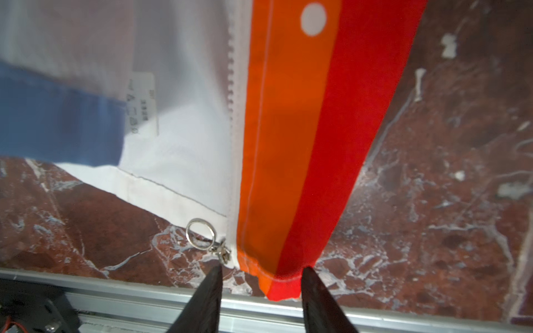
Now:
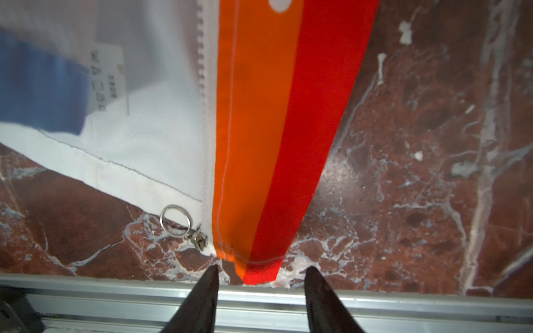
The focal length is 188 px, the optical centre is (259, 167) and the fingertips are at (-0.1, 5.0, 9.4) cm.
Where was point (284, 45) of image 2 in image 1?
[315, 67]
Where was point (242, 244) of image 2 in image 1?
[267, 259]
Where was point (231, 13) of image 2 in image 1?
[262, 40]
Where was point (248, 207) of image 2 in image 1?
[274, 223]
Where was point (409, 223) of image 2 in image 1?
[446, 245]
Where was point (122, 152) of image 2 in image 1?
[151, 169]
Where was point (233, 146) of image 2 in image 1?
[259, 166]
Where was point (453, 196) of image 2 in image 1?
[499, 219]
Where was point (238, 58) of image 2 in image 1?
[268, 83]
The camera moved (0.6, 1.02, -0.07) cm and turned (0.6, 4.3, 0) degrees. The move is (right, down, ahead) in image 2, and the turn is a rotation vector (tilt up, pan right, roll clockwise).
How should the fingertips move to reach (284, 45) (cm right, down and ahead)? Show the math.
Same point in image 1: (315, 67)
Lens distortion: small
Without the rotation = (315, 67) rotated by (-0.6, -4.3, 0) degrees = (300, 71)
Disparity in y = 71 - 45 = 26 px
Pixels from centre = 71 - 167 = -96 px
Depth = (focal length * move down - pixels from centre * move ahead) / disparity = (188 * 1.02 - (-96) * (-0.07)) / 26 = (191.76 - 6.72) / 26 = 185.04 / 26 = 7.1 cm
Right of the camera: about 0.9 cm
Down from the camera: about -4.4 cm
From the fingertips = (right, down, depth) - fingertips = (0.9, -4.4, 7.1) - (-0.1, 5.0, 9.4) = (1.0, -9.4, -2.3) cm
Is that point where the fingertips would close? no
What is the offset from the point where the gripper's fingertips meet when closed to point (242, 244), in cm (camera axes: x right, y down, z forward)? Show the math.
Same point in image 1: (267, 259)
Lens distortion: small
Without the rotation = (267, 259) rotated by (-0.6, -4.3, 0) degrees = (253, 261)
Disparity in y = 261 - 244 = 17 px
Pixels from centre = 261 - 167 = 94 px
Depth = (focal length * move down - pixels from centre * move ahead) / disparity = (188 * 1.02 - 94 * (-0.07)) / 17 = (191.76 - (-6.58)) / 17 = 198.34 / 17 = 11.7 cm
Right of the camera: about -1.0 cm
Down from the camera: about 4.5 cm
From the fingertips = (right, down, depth) - fingertips = (-1.0, 4.5, 11.7) - (-0.1, 5.0, 9.4) = (-0.9, -0.5, 2.3) cm
Is that point where the fingertips would close? no
